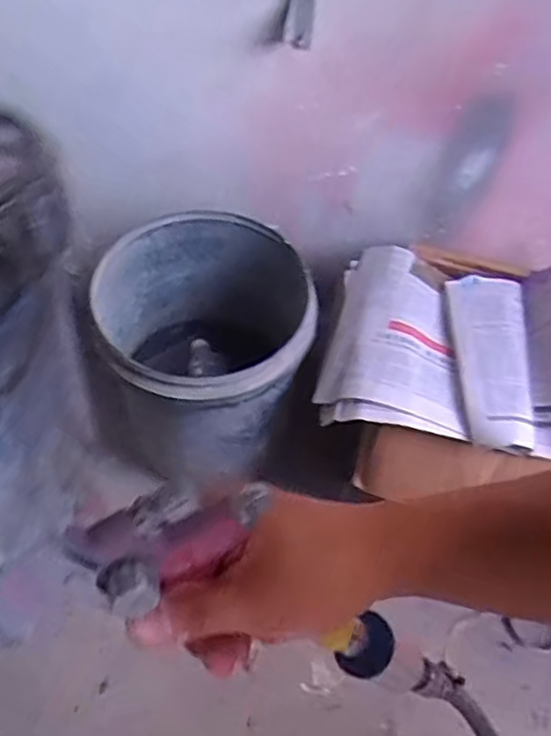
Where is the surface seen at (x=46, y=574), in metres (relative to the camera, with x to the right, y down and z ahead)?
(-0.089, 0.080, 0.265)

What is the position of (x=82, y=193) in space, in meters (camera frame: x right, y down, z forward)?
(-0.337, -0.303, 1.165)

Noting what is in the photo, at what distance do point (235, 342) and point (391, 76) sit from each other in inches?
20.98

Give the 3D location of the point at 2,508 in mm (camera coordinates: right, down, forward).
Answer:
(-77, 40, 193)

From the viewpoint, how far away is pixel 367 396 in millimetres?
860

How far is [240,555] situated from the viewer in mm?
298

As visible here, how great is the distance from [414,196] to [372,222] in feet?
0.283

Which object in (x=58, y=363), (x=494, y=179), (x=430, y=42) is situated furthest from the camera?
(x=494, y=179)

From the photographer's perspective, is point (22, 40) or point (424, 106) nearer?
point (424, 106)

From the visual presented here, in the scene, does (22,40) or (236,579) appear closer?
(236,579)

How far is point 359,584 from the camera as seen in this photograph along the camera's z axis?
0.307 m

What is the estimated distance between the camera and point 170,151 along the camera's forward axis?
1.087 m

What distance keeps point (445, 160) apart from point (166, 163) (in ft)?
1.472

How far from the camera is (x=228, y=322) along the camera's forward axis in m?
1.202

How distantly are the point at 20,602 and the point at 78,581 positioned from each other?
0.081 ft

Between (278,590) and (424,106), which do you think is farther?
(424,106)

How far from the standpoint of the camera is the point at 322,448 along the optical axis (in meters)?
1.204

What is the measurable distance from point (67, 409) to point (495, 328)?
0.821 metres

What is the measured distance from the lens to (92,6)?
93.8 centimetres

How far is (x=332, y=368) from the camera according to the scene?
0.941 metres

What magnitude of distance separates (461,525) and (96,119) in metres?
0.966

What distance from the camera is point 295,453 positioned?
1.215 m

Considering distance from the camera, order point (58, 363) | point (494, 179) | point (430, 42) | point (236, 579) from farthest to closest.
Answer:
point (494, 179)
point (430, 42)
point (236, 579)
point (58, 363)
